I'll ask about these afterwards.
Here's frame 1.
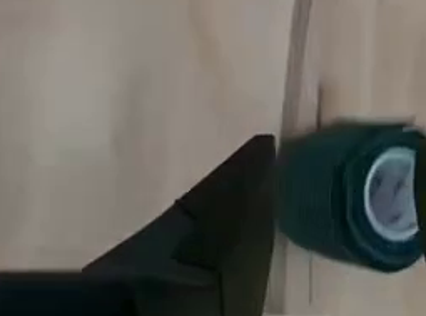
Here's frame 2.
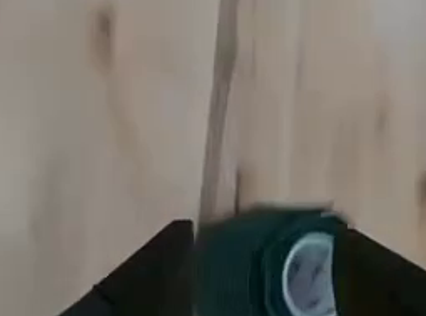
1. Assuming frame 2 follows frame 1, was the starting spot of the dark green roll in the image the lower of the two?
No.
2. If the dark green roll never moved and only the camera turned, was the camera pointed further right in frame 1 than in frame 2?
No.
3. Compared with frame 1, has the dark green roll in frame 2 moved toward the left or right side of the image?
Left.
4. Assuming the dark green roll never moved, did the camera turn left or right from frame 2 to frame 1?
Left.
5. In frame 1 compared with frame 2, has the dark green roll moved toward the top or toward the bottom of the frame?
Toward the top.
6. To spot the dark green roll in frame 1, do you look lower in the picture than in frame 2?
No.
